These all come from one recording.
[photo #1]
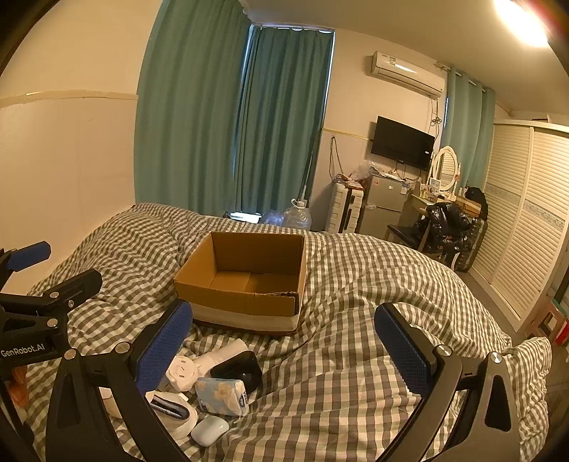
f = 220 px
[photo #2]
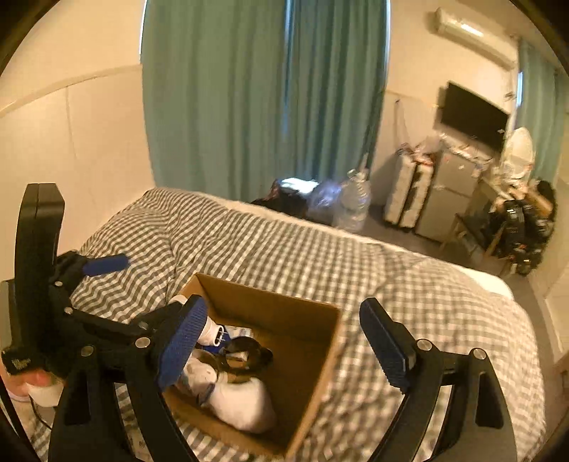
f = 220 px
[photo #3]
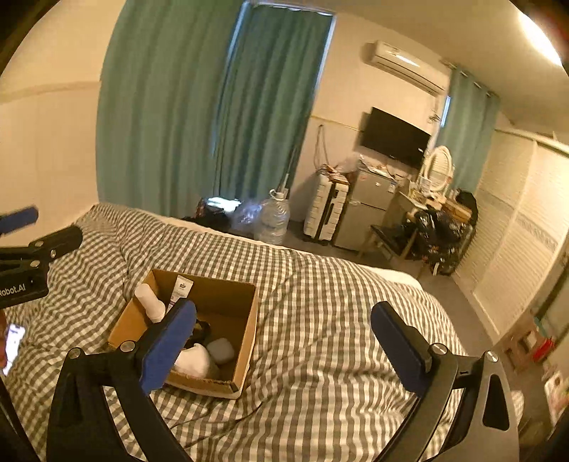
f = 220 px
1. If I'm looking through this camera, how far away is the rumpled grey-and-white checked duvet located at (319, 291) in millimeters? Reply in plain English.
Judging by eye, the rumpled grey-and-white checked duvet located at (319, 291) is 465 millimeters from the camera.
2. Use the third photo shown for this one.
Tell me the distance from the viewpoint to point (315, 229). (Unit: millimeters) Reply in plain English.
From where the picture was taken, point (315, 229) is about 2050 millimeters away.
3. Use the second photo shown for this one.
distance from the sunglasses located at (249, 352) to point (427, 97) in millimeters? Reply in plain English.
The distance of the sunglasses located at (249, 352) from point (427, 97) is about 2216 millimeters.
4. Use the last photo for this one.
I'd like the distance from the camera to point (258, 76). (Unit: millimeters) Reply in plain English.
Measured from the camera, point (258, 76) is 1727 millimeters away.
